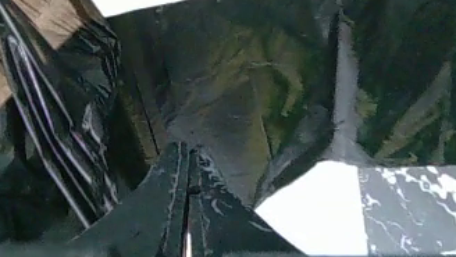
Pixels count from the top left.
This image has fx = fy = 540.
Does the large black trash bag @ [4, 52] lie on the left-hand or right-hand side of the gripper?
Answer:
left
How far is the large black trash bag @ [4, 52] from where the picture was taken? (Unit: inches) Roughly is fine.
Answer:
6
